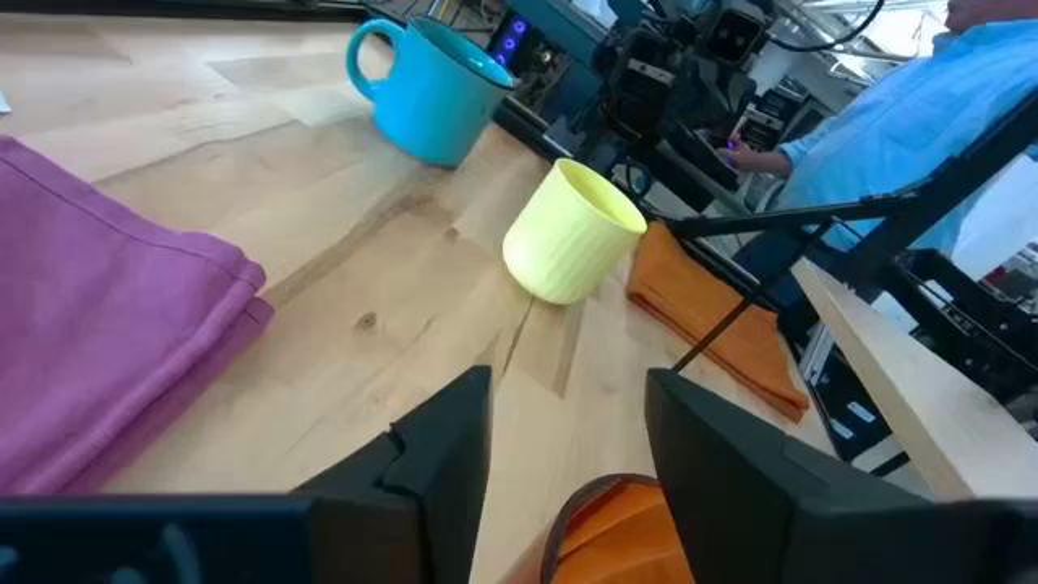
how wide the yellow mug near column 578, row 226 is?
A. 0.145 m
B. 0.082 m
B.
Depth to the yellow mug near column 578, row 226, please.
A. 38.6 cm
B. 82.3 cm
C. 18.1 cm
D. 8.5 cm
A.
